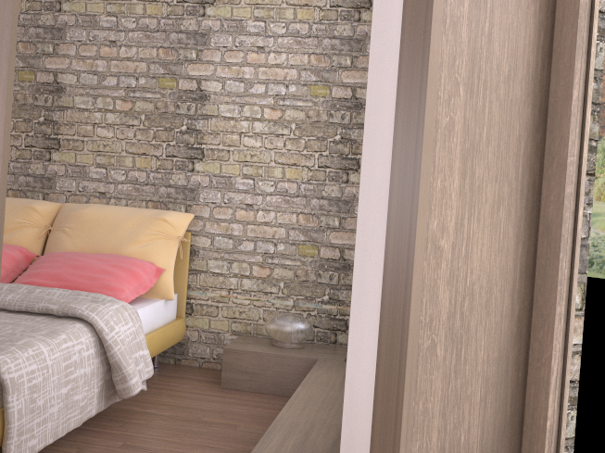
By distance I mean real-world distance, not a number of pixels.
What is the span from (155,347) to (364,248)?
279cm

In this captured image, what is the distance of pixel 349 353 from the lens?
2242 mm

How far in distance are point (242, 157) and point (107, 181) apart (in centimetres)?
92

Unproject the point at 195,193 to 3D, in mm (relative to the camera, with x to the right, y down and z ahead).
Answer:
(-692, -215, 5262)

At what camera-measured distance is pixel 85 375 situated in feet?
12.1

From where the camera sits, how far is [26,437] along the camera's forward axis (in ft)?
10.4

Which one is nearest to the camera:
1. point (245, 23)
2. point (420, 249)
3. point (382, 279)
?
point (420, 249)

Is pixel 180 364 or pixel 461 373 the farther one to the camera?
pixel 180 364

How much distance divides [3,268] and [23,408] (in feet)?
6.28

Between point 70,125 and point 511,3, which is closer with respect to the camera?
point 511,3

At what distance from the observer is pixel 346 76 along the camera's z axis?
16.6ft

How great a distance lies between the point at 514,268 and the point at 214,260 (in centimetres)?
332

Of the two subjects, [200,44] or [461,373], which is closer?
[461,373]

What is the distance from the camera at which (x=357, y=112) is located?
199 inches

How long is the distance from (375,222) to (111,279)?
9.30 ft

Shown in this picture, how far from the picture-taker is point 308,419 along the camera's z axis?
11.6 feet

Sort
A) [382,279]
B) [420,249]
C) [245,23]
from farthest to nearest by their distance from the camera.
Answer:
[245,23], [382,279], [420,249]

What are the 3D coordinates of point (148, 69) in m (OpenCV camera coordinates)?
(-1.00, -1.02, 5.27)

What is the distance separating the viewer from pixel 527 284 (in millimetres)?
2162

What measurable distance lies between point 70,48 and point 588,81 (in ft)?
13.4

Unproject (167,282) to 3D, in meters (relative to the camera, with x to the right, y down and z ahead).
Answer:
(-0.82, 0.34, 4.97)

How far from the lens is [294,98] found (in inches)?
202

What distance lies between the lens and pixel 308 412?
3.64 m
